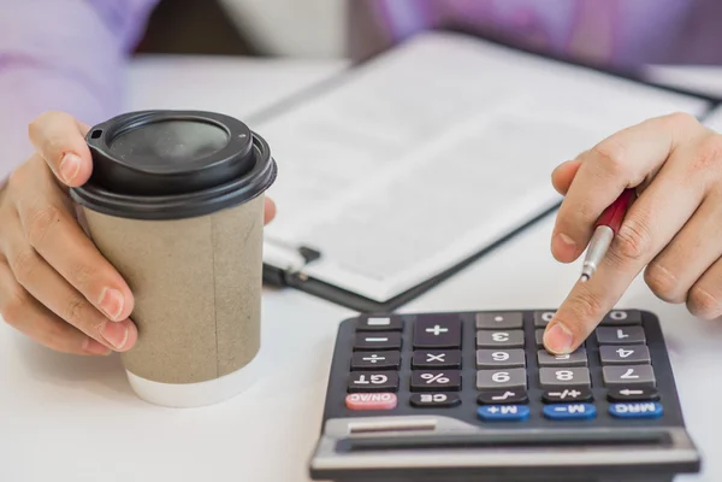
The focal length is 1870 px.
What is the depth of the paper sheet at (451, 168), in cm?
106.2
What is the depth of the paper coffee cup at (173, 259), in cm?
80.5
